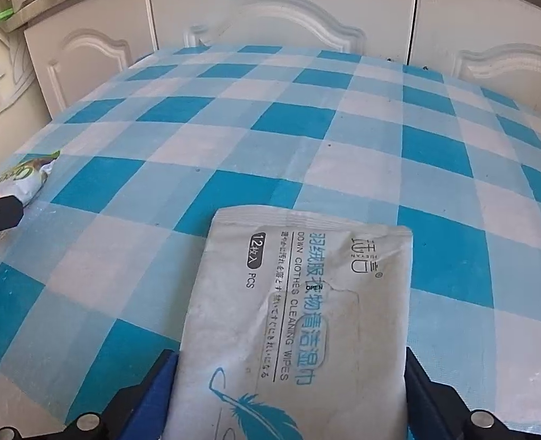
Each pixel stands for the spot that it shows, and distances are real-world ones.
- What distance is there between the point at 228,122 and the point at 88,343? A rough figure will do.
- Approx. 19 cm.
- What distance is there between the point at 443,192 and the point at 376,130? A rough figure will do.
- Approx. 8 cm.
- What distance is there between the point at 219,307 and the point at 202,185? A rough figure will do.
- Approx. 10 cm.
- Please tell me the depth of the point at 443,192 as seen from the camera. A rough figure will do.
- Approx. 19 cm.
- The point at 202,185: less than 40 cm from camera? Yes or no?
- Yes.
